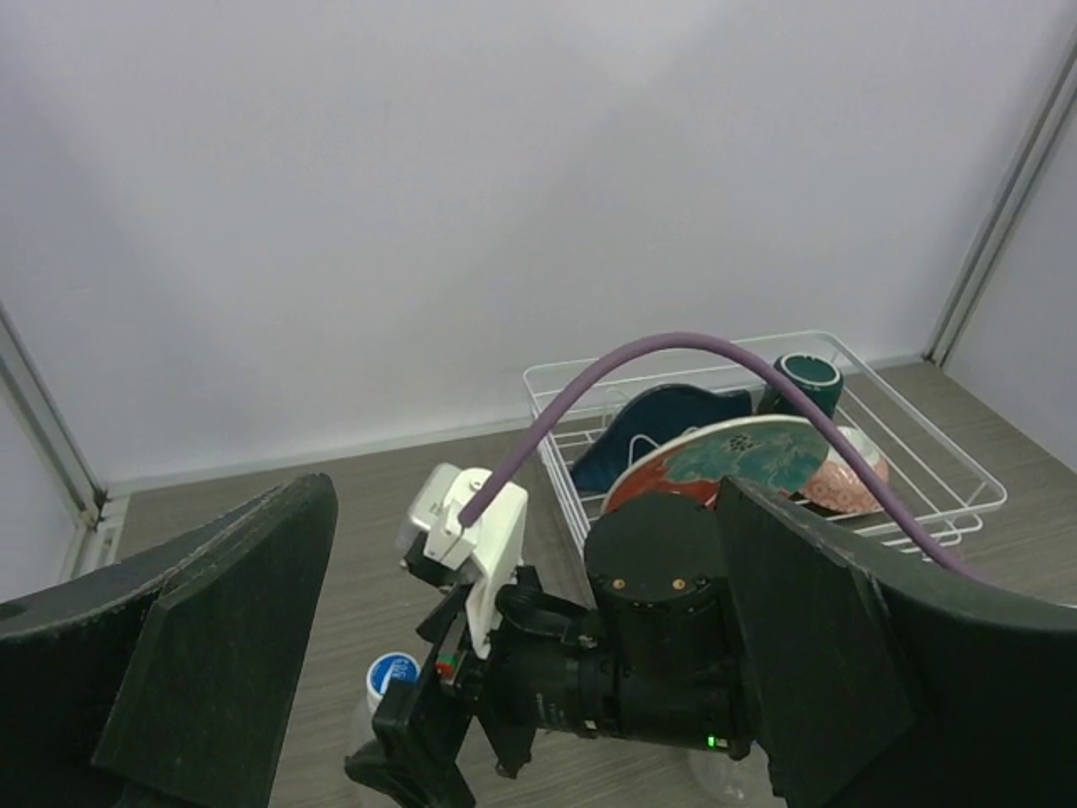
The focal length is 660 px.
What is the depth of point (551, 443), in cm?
77.8
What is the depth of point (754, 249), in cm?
82.0
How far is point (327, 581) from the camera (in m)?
0.652
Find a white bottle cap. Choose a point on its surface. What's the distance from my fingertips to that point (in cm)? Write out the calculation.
Where the fingertips would meet: pixel (525, 488), depth ≈ 14.9 cm
White bottle cap: pixel (391, 665), depth ≈ 35.8 cm
Forward = object depth - fingertip depth = 35.8 - 14.9 = 20.9 cm
Right of the fingertips ≈ -7.8 cm
Down from the fingertips ≈ 12.2 cm
Distance = √(forward² + right² + down²) = √(20.9² + (-7.8)² + 12.2²) = 25.4 cm
